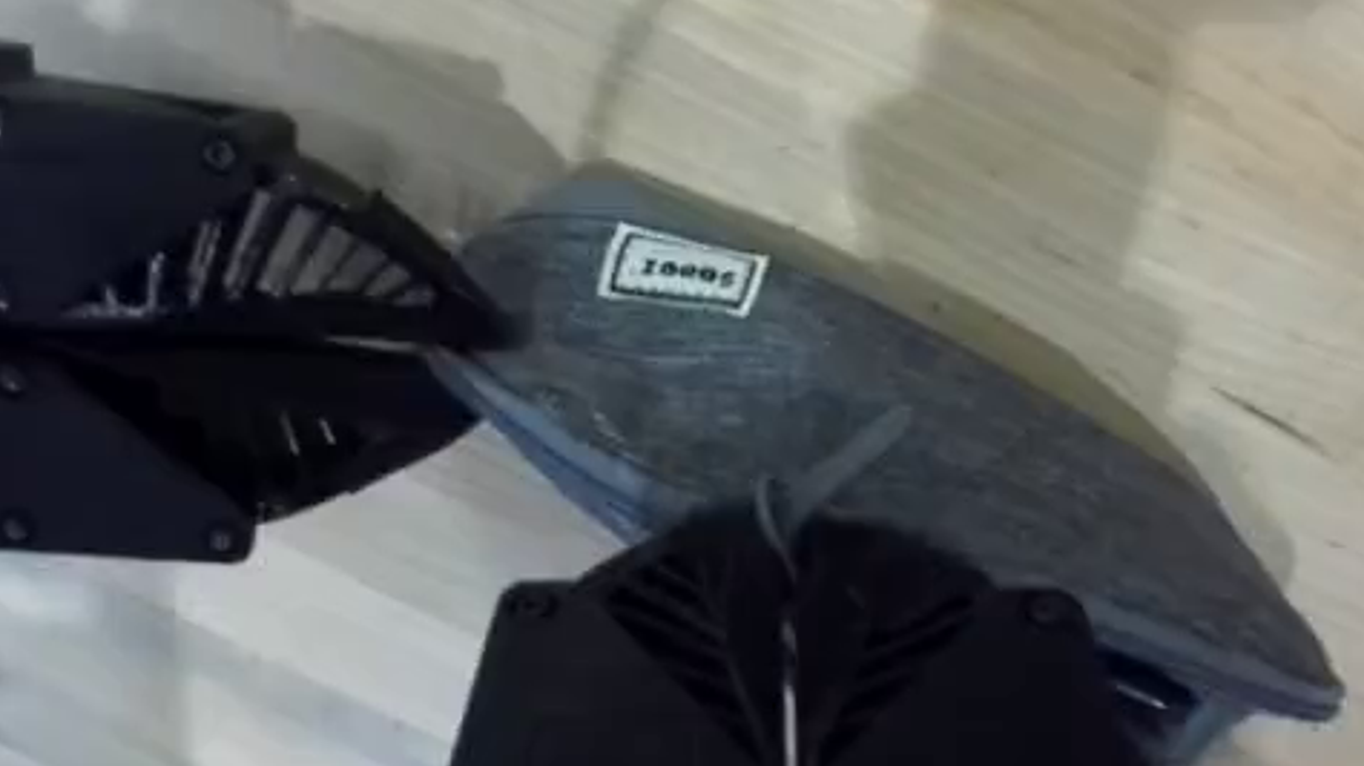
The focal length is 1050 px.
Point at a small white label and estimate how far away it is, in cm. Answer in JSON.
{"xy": [673, 271], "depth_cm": 24.4}
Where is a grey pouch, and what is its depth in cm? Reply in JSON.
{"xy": [704, 377], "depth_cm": 23.4}
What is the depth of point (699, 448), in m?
0.227
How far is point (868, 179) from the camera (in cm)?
27.1
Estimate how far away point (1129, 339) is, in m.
0.279
